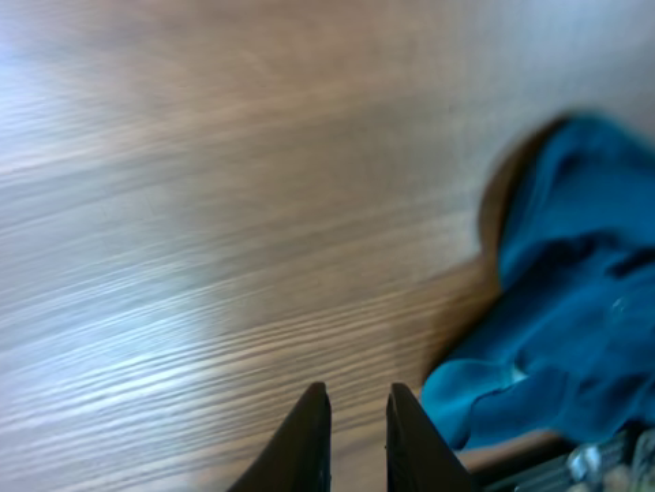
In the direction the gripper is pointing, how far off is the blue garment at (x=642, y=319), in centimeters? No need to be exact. 23 centimeters or so.
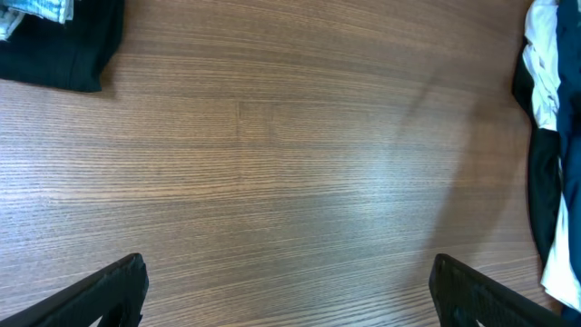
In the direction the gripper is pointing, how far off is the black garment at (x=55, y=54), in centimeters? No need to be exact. 17 centimeters or so.
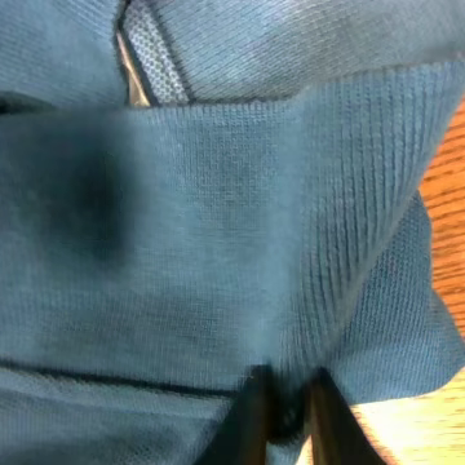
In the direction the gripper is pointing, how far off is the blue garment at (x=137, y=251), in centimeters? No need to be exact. 5 centimeters or so.
